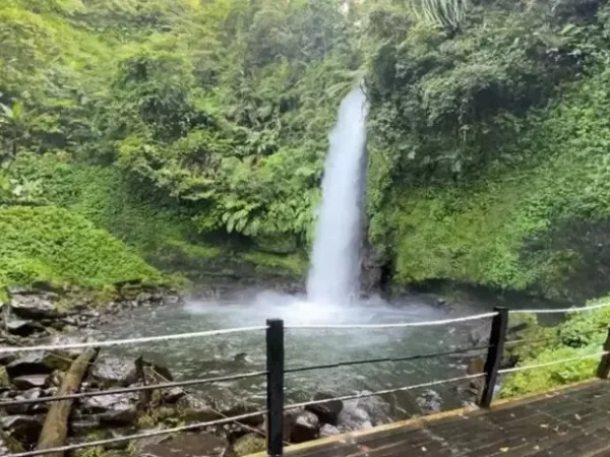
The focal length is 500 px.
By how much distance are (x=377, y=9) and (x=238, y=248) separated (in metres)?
7.60

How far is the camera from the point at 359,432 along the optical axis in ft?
10.9

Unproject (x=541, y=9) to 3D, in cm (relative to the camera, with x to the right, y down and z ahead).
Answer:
(496, -460, 1046)

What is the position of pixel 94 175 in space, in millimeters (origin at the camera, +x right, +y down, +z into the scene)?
(-6720, -1700, 15875)

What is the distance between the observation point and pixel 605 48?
9.87m

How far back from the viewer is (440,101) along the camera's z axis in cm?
1078

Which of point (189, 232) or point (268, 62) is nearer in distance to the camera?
point (189, 232)

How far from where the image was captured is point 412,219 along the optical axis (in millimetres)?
12305

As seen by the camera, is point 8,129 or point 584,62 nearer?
point 584,62

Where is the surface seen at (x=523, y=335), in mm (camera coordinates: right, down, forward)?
(3699, 1819, 8453)

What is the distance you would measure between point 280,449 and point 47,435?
117 inches

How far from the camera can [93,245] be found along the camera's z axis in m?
14.0

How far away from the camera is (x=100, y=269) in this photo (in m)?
13.5

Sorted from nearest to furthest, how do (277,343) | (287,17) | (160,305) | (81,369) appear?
(277,343) → (81,369) → (160,305) → (287,17)

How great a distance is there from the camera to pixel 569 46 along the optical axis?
1014 centimetres

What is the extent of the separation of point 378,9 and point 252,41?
25.0 feet

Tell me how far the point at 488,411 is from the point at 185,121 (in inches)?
556

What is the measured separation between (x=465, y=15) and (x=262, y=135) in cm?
726

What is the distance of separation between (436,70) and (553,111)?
2.63m

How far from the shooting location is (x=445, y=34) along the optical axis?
11.6m

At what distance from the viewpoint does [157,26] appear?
21.4 meters

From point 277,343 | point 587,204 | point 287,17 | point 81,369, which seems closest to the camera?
point 277,343

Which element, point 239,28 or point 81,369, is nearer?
point 81,369
